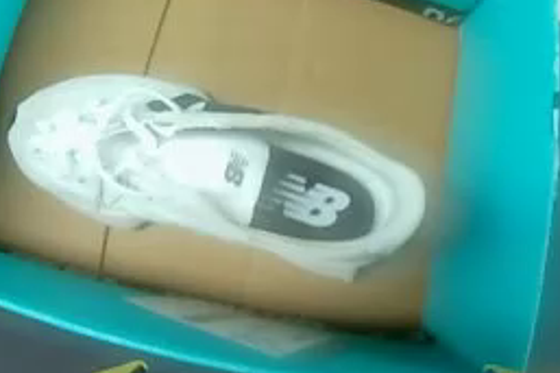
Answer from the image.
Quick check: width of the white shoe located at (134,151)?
Around 7.3 cm.

